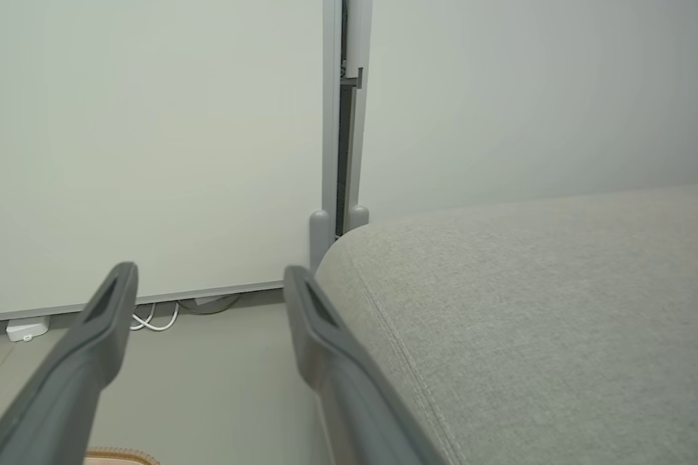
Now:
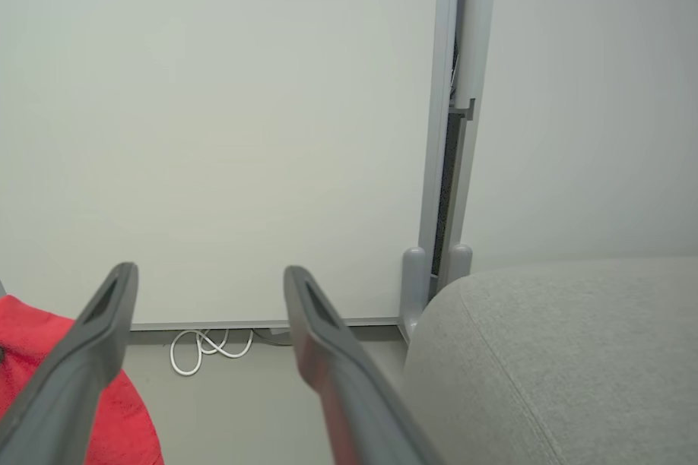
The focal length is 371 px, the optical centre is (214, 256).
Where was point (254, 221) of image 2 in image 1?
[167, 193]
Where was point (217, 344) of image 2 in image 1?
[144, 319]
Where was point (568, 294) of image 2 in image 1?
[430, 235]
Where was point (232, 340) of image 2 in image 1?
[158, 313]
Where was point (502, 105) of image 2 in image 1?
[386, 73]
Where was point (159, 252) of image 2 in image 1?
[74, 230]
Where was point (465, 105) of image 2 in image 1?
[354, 75]
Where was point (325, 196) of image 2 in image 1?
[233, 165]
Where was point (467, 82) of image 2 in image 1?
[355, 52]
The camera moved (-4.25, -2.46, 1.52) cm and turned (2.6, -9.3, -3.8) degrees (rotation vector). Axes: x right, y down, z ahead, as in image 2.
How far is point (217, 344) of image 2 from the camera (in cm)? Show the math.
Match in image 1: (144, 319)
Lens distortion: small
Without the rotation = (144, 319) rotated by (-2.6, 9.3, 3.8) degrees = (200, 332)
Disparity in x = 200 − 217 = -17 px
Pixels from centre = 200 − 214 = -14 px
Depth = (focal length × move right − pixels from centre × move ahead) ÷ disparity = (371 × (-4.25) − (-14) × 1.52) ÷ (-17) = (-1576.75 − (-21.28)) ÷ (-17) = -1555.47 ÷ (-17) = 91.5 cm
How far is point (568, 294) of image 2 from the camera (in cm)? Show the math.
Match in image 1: (430, 235)
Lens distortion: too large to triangulate
Depth ≈ 34.2 cm
